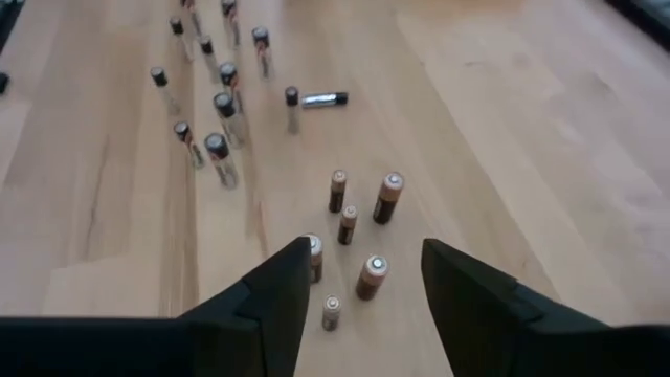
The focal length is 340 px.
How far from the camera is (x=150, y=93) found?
318 mm

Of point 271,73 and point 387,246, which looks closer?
point 387,246

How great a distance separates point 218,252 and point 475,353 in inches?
7.72

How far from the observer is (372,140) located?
298mm

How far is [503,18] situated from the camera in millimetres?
421

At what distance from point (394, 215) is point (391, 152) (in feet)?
0.203

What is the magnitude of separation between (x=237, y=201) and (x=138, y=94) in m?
0.159

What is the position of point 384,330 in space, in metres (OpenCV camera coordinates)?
(0.030, 0.087, 0.212)

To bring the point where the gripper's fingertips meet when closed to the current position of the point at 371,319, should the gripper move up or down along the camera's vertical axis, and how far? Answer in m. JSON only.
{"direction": "down", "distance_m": 0.063}

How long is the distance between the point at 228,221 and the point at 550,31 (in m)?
0.434

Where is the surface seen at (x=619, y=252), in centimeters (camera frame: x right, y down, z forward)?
(21.0, 4.6, 25.0)

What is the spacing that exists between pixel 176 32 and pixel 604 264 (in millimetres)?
406

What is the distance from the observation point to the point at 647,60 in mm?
387

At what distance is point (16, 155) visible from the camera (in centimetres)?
27.1

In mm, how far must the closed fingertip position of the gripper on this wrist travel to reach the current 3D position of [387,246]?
139

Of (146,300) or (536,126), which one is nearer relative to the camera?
(146,300)

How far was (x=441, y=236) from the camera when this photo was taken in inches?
9.85

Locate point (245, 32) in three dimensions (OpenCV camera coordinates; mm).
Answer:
(-102, -177, 377)

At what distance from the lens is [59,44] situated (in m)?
0.351

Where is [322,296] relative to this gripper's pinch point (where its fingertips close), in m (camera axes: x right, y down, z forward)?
(-0.020, 0.050, 0.112)

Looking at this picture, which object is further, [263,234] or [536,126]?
[536,126]

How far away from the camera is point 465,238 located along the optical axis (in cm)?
25.1

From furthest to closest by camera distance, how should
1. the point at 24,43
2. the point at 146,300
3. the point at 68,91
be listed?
the point at 24,43 → the point at 68,91 → the point at 146,300

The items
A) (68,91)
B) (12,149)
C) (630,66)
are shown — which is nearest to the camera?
(12,149)

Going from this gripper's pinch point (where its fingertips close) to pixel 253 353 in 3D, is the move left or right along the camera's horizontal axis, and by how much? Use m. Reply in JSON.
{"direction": "left", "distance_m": 0.024}

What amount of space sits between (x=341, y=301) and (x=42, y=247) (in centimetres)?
20.8

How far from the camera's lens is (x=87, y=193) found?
255 millimetres
